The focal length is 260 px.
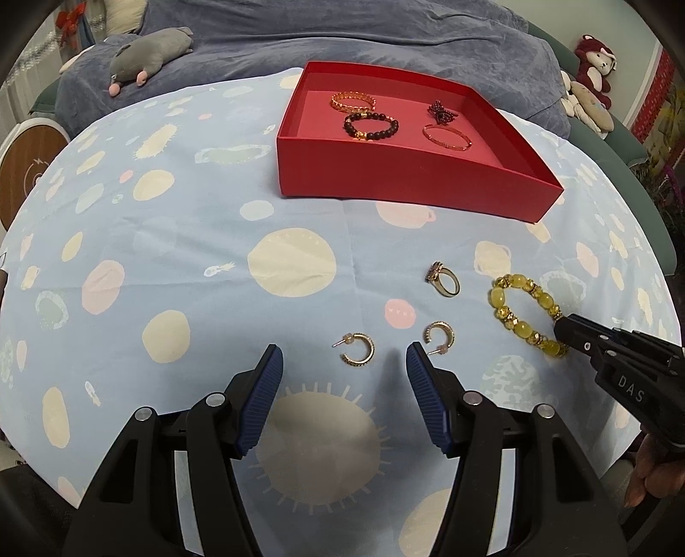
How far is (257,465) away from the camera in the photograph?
0.324ft

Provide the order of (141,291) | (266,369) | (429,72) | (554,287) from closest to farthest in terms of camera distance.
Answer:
1. (266,369)
2. (141,291)
3. (554,287)
4. (429,72)

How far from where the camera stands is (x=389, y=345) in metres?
0.136

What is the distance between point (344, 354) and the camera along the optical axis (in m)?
0.131

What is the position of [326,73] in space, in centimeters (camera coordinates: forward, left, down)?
(27.7, 2.2, -27.7)

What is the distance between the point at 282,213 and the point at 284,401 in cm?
12.1

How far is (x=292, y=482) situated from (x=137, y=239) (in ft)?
0.633

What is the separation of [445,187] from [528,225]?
0.346 ft

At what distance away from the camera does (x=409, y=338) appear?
13.9cm

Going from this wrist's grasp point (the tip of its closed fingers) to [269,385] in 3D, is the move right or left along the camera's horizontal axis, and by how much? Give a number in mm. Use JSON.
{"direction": "left", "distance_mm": 30}

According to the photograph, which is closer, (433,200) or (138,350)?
(138,350)

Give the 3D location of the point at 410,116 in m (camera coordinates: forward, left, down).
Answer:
(0.282, -0.086, -0.205)

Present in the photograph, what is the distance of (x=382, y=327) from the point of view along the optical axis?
14.2 centimetres

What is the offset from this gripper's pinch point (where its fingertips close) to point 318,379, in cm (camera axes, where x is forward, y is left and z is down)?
(-0.6, 1.2, 1.6)

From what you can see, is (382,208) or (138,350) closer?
(138,350)

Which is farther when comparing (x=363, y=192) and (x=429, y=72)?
(x=429, y=72)

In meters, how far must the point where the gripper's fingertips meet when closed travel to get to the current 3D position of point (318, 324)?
0.019

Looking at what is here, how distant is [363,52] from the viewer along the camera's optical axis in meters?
0.635

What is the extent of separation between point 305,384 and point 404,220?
12.8 cm

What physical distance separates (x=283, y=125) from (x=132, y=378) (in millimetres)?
185

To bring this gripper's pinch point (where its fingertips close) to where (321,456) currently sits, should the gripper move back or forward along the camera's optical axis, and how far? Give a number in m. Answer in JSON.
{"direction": "back", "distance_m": 0.026}

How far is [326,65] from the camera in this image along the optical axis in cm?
26.7

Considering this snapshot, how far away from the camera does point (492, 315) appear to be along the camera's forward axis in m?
0.151

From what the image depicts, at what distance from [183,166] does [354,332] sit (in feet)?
0.702

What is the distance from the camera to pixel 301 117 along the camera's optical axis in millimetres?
249

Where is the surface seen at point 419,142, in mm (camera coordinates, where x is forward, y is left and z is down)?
(247, -81, -144)

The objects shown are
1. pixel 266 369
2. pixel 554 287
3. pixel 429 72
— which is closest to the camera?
pixel 266 369
